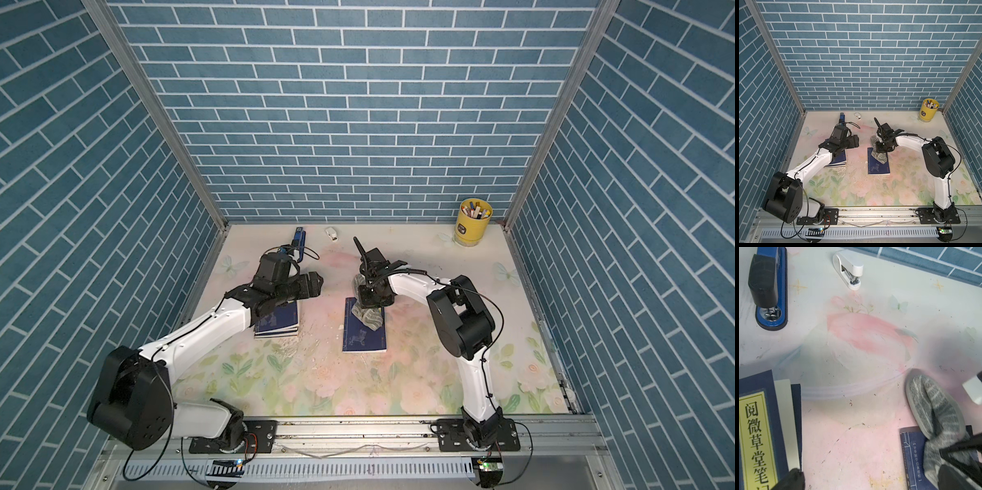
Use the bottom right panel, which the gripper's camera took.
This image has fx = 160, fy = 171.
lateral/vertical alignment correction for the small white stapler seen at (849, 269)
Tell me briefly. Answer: 3.7 cm left and 12.2 cm up, roughly.
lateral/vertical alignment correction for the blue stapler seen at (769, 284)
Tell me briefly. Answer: 12.4 cm left and 9.7 cm up, roughly.
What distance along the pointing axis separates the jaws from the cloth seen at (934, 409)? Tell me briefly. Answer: 14.7 cm forward.
